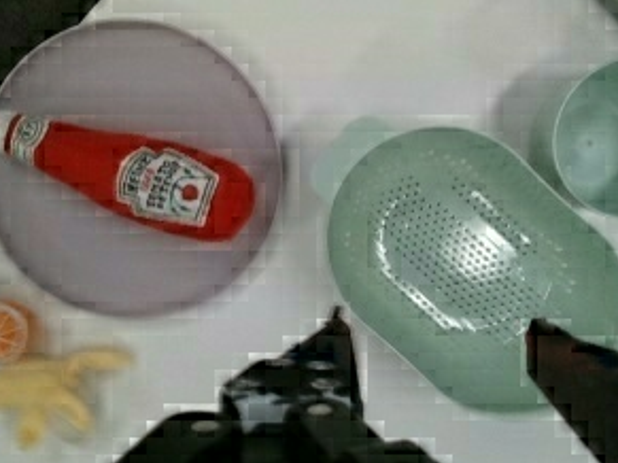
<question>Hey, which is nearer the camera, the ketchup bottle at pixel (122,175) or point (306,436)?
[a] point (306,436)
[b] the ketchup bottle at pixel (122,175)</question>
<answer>a</answer>
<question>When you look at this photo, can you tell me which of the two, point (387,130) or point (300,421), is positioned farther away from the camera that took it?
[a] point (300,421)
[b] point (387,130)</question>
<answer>b</answer>
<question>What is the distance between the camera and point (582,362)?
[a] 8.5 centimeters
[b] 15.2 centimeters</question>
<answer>b</answer>
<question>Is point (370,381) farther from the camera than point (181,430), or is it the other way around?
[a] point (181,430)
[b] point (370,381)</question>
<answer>b</answer>
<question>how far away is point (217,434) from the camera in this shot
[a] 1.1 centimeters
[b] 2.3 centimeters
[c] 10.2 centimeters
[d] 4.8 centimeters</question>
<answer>c</answer>
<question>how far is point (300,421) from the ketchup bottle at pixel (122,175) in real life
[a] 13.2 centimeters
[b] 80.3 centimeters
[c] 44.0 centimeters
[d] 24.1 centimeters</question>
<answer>c</answer>
